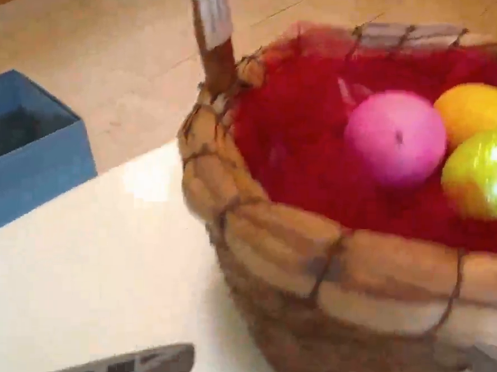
Suppose the pink egg at (393, 130) gets flicked horizontally so it leaves the picture as soon as possible. Does it go left or right?
Answer:
right
Drag the pink egg at (393, 130) horizontally toward the nearest side edge of the frame. Which of its sides is at the back, right or left?
Answer:
left
